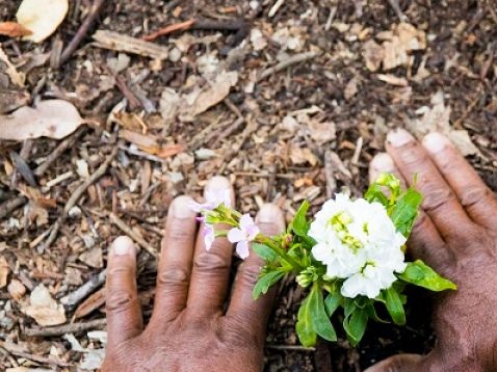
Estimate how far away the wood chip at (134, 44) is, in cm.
283.4
